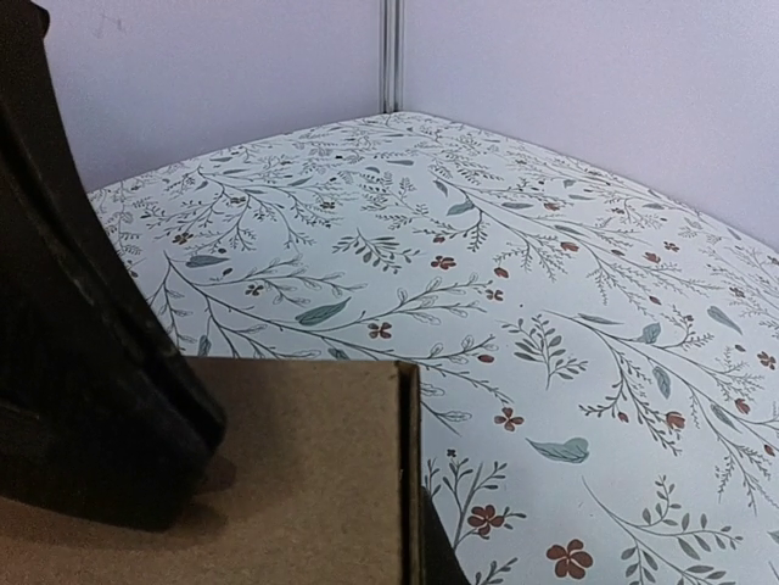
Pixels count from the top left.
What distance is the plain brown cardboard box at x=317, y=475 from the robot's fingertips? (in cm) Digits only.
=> 5.5
